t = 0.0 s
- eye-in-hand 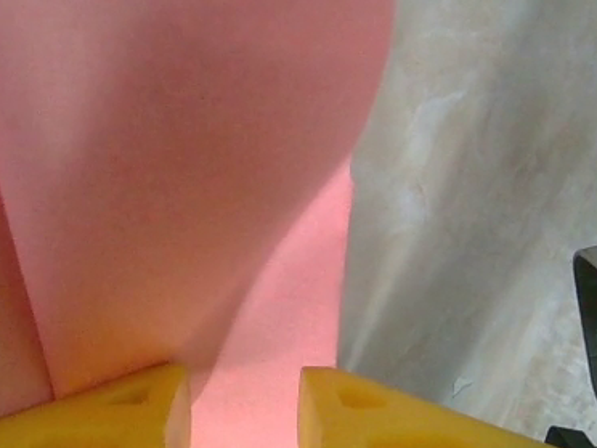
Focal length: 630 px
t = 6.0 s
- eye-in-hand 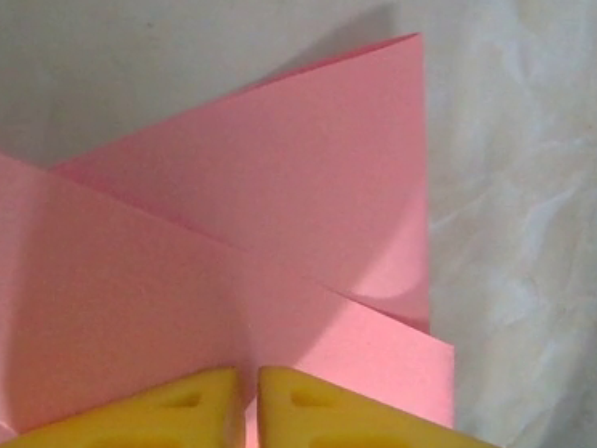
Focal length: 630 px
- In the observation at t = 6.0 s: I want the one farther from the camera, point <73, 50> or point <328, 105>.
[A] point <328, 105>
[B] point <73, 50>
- [A]
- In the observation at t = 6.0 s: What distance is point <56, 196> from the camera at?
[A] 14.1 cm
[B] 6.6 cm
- [B]
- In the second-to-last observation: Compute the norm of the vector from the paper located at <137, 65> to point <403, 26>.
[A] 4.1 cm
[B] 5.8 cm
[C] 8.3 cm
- [B]
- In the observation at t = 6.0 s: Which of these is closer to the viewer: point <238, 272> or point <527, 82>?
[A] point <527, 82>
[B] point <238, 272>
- [B]
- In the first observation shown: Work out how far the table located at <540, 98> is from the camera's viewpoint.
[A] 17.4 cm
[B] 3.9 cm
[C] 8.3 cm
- [A]
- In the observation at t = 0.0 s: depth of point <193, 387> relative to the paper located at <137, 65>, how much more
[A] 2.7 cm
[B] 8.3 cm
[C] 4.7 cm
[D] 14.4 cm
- [A]
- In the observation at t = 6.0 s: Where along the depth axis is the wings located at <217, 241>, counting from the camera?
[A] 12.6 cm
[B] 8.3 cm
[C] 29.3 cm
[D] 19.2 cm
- [B]
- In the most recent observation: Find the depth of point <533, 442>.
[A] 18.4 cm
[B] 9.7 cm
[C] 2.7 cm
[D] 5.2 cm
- [A]
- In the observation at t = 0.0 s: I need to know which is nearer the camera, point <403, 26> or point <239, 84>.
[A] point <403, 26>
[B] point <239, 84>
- [B]
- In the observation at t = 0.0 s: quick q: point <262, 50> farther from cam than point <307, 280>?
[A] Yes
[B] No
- [B]
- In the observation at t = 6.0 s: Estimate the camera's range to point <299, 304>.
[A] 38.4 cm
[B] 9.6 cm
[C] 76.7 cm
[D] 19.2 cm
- [B]
